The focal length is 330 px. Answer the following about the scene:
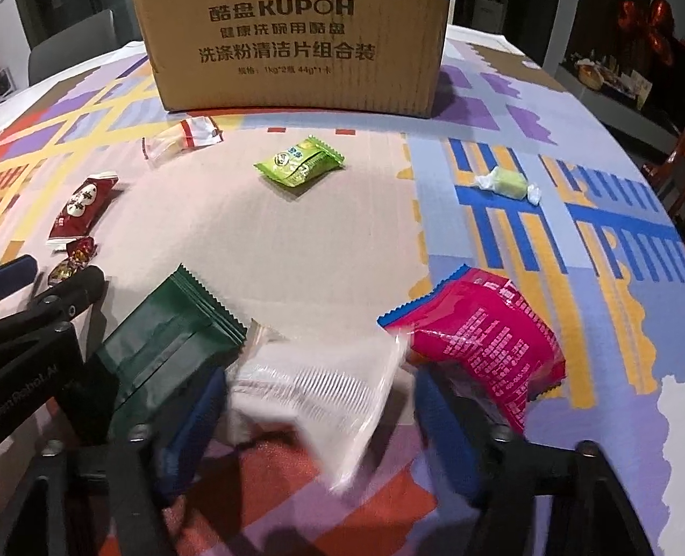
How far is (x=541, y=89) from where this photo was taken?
1.050ft

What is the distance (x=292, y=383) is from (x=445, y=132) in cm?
21.5

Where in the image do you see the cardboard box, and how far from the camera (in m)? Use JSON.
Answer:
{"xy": [295, 25], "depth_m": 0.178}

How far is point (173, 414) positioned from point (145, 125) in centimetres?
27.7

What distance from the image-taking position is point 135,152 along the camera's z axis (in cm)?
21.5

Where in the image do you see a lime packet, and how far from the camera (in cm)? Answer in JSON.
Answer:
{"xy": [300, 165], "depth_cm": 18.2}

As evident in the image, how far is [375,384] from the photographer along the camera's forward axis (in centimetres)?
9.9

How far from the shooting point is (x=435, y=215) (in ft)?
0.584

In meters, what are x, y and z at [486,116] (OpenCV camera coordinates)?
(0.130, -0.143, 0.251)

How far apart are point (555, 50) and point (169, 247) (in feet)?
9.192

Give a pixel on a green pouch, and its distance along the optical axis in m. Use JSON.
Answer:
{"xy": [171, 342], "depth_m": 0.124}

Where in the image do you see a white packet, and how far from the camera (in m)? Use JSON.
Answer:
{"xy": [316, 390], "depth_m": 0.100}

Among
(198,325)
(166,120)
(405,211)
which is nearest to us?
(198,325)

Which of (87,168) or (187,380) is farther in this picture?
(87,168)

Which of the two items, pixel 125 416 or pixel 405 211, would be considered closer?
pixel 125 416

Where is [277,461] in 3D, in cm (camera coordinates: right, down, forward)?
(-2.3, 6.8, 10.8)

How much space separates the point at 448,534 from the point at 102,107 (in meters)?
0.482

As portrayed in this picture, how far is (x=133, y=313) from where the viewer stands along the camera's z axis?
13.0 cm

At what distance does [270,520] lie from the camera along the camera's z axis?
0.310 ft

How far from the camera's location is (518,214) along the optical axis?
18.3 centimetres

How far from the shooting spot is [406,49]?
0.613 ft
